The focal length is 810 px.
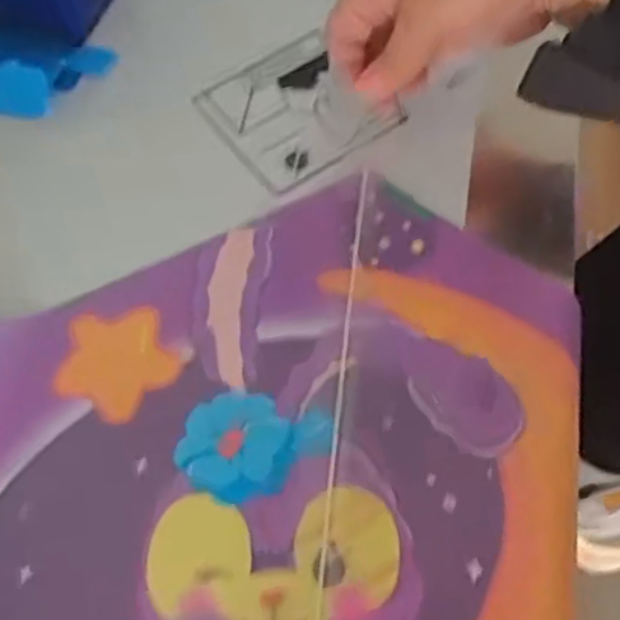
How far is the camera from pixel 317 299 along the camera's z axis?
41.5 cm

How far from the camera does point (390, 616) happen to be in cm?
34.4

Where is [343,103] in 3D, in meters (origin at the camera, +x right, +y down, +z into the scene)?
(0.019, -0.119, 0.468)

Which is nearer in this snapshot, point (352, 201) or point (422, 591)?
point (422, 591)

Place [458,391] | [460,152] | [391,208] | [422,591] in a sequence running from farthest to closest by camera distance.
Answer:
[460,152] > [391,208] > [458,391] > [422,591]

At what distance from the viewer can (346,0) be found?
16.21 inches

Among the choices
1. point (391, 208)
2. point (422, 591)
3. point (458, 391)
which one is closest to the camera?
point (422, 591)

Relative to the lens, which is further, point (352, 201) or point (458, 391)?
point (352, 201)

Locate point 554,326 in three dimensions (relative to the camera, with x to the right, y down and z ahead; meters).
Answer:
(0.121, 0.008, 0.404)

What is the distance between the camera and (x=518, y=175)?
48.8cm

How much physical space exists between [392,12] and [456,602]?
0.929ft

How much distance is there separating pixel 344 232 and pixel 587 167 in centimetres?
14.5

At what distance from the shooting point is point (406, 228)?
43.1 centimetres

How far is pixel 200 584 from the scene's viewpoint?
35.3cm

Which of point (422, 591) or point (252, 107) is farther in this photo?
point (252, 107)

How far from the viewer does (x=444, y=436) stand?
0.380 m

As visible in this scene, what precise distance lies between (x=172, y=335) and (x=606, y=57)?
240mm

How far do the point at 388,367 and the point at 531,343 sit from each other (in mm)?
71

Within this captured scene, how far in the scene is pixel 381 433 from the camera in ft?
1.247

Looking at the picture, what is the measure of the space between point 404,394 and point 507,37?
185 millimetres

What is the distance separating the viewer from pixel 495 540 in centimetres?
35.9

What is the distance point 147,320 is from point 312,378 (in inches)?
3.61

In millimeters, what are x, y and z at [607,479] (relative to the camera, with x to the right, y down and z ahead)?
(249, 142, 683)
